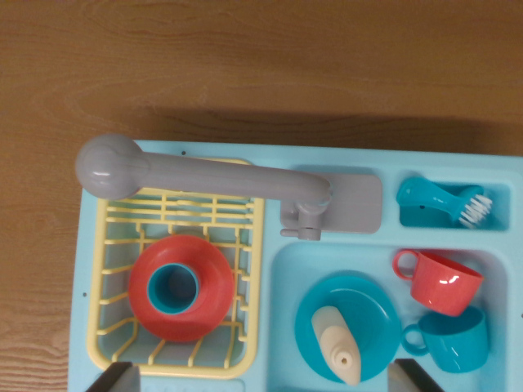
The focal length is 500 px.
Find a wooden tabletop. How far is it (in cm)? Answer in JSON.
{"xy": [245, 57], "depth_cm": 53.9}
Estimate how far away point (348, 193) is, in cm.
40.9
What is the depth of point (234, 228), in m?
0.46
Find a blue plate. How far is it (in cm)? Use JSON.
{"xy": [372, 306], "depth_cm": 47.3}
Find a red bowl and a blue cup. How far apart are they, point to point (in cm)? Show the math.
Red bowl: at (212, 286), depth ≈ 46.9 cm
Blue cup: at (453, 337), depth ≈ 42.1 cm
Gap in the image plane ≈ 21.0 cm
Depth gap = 46.9 - 42.1 = 4.8 cm
Total distance = √(gap in the image plane² + depth gap²) = √(21.0² + 4.8²) = 21.5 cm
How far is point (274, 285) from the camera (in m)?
0.46
